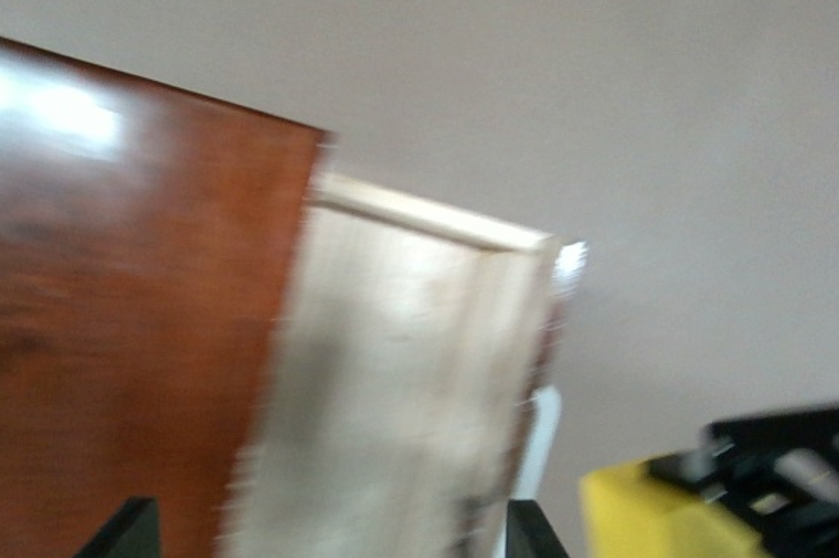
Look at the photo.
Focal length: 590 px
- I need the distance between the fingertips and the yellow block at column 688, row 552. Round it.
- 16 cm
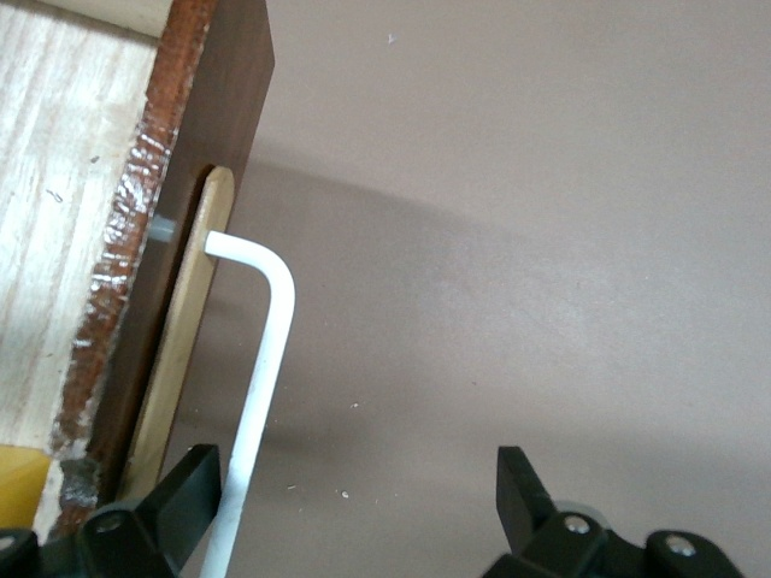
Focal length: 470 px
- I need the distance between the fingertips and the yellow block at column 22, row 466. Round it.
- 11 cm
